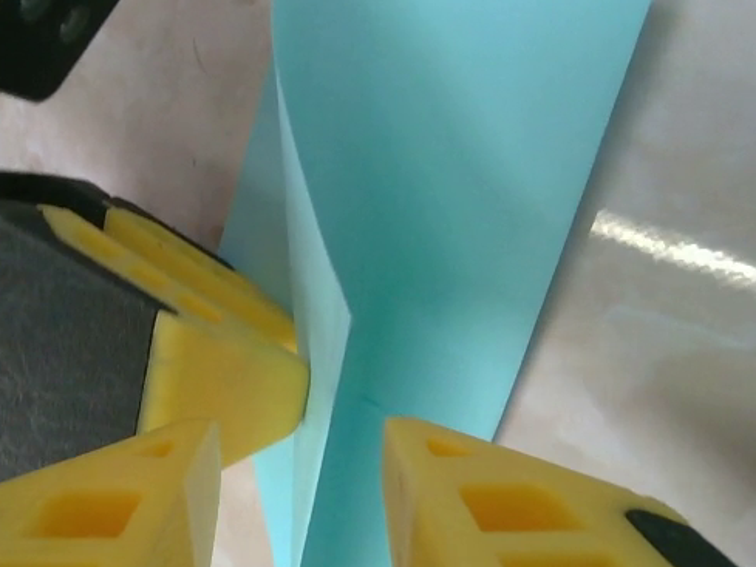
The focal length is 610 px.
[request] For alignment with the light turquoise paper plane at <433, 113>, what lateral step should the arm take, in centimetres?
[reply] right by 2.8 centimetres
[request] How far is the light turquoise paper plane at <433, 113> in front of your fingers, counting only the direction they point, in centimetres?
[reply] 5.7 centimetres
